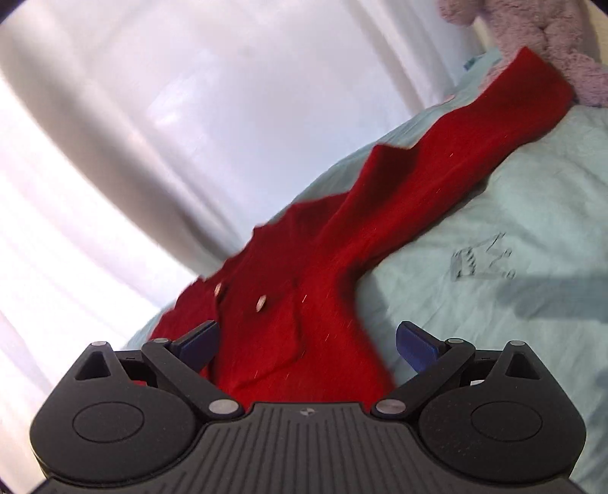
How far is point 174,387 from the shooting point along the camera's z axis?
6.3cm

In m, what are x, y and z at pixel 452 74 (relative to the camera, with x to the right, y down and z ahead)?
(0.300, -0.382, 0.444)

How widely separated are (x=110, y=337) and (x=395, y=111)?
952 millimetres

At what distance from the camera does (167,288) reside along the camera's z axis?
63.4 cm

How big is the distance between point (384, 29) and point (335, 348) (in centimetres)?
53.4

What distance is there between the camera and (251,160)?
0.51m

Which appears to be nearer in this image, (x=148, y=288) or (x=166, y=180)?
(x=166, y=180)

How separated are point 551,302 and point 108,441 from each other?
24.5cm

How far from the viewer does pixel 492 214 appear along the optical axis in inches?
9.20

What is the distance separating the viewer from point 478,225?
239 mm

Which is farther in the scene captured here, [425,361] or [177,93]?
[177,93]

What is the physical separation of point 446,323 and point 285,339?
0.535 feet

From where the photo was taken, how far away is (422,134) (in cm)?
37.2

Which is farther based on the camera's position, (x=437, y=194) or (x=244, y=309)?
(x=244, y=309)

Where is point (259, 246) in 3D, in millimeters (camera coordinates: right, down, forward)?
(-84, -20, 479)

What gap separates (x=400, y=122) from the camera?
510 mm

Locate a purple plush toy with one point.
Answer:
[531,41]

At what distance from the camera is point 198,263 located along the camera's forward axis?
0.62m
